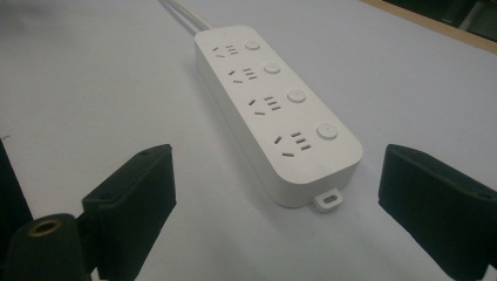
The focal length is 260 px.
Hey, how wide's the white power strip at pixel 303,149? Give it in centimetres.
7.4 cm
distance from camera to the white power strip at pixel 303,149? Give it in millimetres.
170 mm
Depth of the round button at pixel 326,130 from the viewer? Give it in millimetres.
180 mm
